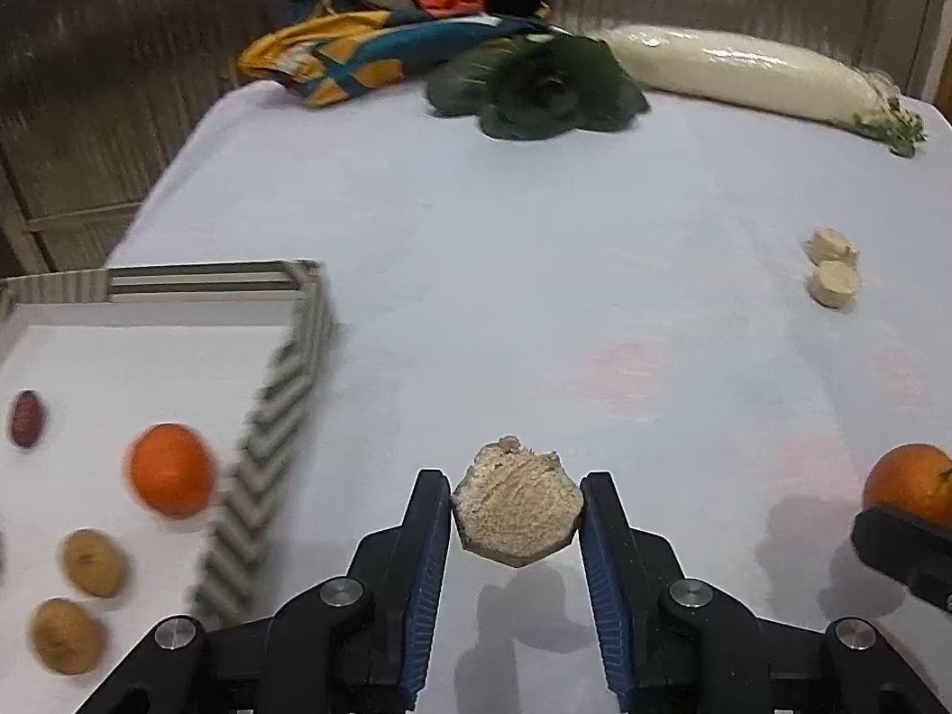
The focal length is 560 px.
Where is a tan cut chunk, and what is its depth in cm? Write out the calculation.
Pixel: (516, 504)
Edges: (494, 560), (538, 453)
Apparent size = sqrt((538 - 494)^2 + (560 - 453)^2) = 116 px
Real size: about 2.5 cm
Distance from the camera = focal length * real size / apparent size = 560 * 2.5 / 116 = 12.1 cm
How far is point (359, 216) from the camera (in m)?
0.313
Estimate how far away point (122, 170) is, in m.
0.723
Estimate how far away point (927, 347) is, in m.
0.242
